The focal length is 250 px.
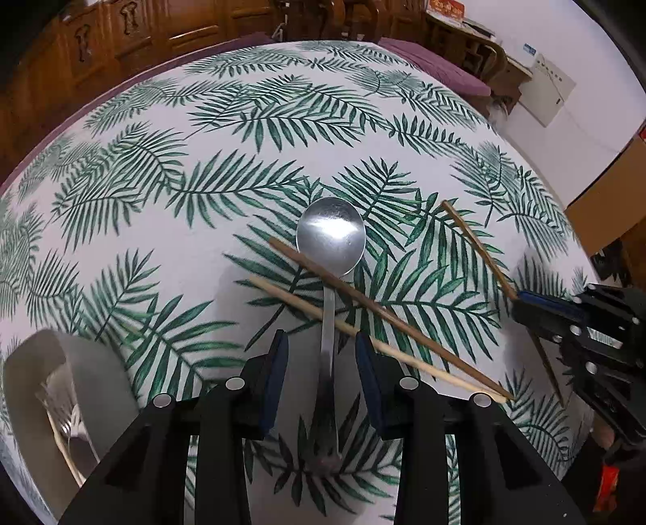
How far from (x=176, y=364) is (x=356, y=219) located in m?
0.141

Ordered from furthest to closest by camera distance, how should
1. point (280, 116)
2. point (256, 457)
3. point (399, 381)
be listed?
1. point (280, 116)
2. point (256, 457)
3. point (399, 381)

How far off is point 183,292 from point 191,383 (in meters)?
0.056

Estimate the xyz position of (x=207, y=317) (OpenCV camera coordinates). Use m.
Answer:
(-0.068, 0.025, 0.134)

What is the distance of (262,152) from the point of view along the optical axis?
187mm

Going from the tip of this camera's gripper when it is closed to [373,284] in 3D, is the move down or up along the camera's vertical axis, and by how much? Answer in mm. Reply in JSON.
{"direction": "up", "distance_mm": 29}

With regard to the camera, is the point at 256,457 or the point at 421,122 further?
the point at 421,122

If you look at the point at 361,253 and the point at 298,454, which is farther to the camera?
the point at 361,253

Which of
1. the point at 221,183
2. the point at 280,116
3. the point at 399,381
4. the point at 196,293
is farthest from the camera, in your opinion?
the point at 280,116

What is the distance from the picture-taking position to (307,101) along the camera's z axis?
0.227m

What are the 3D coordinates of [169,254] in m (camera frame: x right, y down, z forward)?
(-0.104, -0.014, 0.146)

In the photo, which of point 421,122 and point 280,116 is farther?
point 421,122

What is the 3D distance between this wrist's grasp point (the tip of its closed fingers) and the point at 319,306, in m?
0.021

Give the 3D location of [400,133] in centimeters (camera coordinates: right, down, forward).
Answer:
(8.1, -14.7, 21.9)

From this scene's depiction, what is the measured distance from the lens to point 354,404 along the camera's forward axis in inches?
4.88

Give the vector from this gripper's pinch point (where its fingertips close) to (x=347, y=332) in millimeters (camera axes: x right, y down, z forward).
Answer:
(14, -2, 9)

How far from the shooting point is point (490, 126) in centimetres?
27.1

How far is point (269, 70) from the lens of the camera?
10.32 inches

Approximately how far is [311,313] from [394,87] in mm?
335

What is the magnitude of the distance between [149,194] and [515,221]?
34.6 cm

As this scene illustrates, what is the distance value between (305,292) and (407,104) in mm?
278

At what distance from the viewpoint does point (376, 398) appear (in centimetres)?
7.5

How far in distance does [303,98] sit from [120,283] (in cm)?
25.8

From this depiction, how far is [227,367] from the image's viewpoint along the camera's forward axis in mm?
125

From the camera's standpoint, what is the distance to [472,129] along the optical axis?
25.6 centimetres

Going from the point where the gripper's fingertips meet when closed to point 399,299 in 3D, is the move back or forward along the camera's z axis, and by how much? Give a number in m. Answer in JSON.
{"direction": "forward", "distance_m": 0.019}

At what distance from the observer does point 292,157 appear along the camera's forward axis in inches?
7.37
